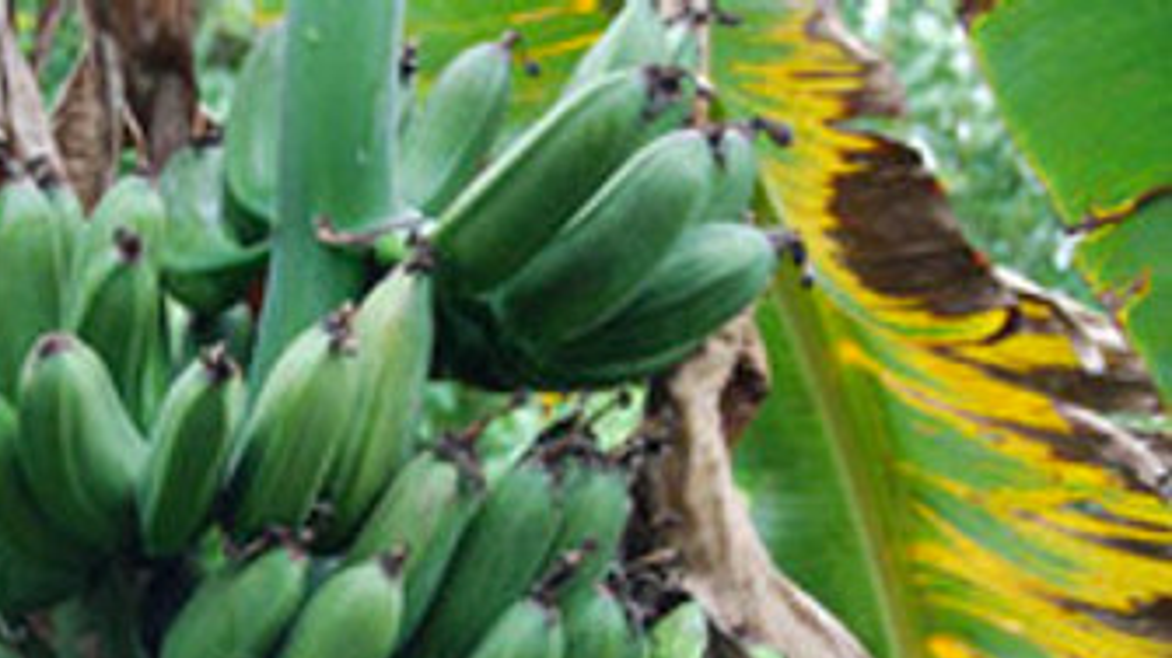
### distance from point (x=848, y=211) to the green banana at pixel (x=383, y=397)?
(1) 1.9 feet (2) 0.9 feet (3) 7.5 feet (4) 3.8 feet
1

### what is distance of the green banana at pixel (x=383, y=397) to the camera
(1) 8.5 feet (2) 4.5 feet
2

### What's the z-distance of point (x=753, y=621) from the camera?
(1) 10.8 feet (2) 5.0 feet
2

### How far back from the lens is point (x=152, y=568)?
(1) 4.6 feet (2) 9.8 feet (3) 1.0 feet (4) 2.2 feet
1

